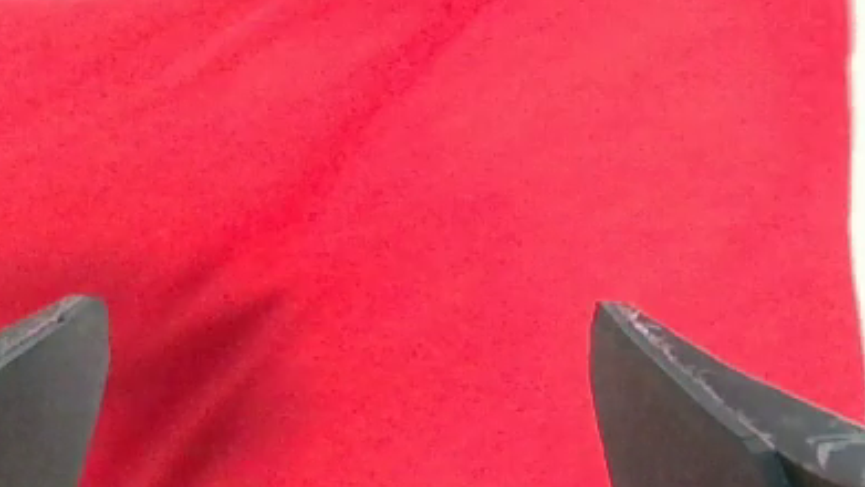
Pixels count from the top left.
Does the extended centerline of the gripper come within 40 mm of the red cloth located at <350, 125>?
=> no
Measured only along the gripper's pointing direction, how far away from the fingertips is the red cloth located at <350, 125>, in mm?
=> 147 mm
